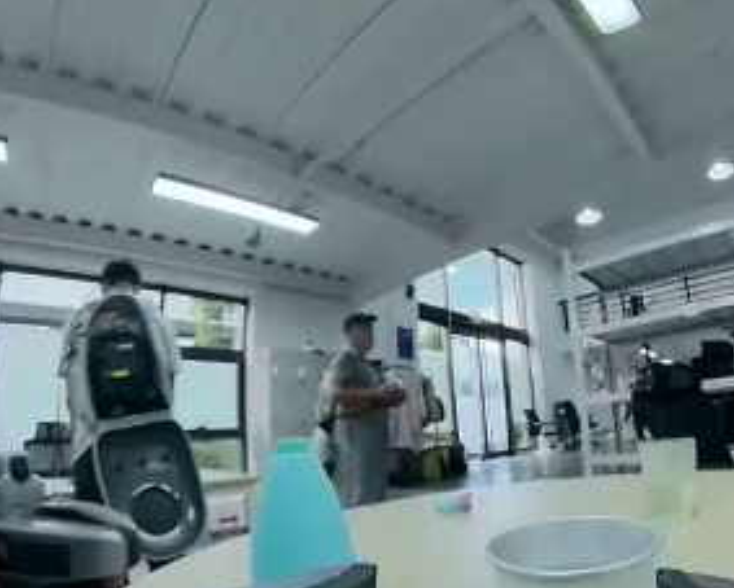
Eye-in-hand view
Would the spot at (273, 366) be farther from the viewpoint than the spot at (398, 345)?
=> no
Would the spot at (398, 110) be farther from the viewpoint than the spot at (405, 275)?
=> no
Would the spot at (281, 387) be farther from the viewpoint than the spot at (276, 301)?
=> no
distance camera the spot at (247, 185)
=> about 339 cm
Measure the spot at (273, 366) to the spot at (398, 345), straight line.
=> about 200 cm
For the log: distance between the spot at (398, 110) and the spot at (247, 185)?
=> about 144 cm
